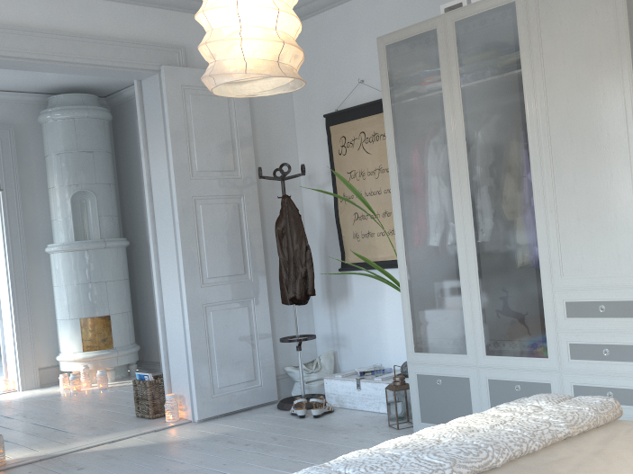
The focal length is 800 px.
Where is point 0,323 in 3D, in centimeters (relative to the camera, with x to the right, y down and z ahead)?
(-303, 83, 778)

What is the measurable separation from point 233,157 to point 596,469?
4.25 metres

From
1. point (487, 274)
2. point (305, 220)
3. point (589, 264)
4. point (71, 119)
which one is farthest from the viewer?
point (71, 119)

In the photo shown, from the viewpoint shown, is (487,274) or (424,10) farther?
(487,274)

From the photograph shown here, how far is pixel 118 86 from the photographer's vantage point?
7.87 metres

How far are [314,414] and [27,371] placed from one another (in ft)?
12.3

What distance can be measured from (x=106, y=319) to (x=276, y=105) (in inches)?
114

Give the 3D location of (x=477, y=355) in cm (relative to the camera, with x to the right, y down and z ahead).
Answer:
(81, 60, 396)

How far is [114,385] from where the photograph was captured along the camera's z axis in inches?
288

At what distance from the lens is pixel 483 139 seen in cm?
666

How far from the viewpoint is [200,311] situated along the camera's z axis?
5297 millimetres

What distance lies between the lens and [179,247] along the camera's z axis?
5253 mm

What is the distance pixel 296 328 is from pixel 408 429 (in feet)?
4.29

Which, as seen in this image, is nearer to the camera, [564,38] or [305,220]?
[564,38]

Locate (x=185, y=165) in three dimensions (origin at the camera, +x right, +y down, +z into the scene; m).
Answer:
(-0.86, -0.47, 5.31)

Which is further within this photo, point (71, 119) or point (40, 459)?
point (71, 119)

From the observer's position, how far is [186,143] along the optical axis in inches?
210

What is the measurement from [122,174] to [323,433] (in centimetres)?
464

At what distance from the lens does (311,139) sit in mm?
5934

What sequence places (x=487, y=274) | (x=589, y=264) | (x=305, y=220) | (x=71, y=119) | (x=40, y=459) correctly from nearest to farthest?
(x=589, y=264) < (x=40, y=459) < (x=305, y=220) < (x=487, y=274) < (x=71, y=119)

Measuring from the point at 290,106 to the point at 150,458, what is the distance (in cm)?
283

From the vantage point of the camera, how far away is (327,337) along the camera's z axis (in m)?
5.94

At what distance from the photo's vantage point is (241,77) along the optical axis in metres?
2.42
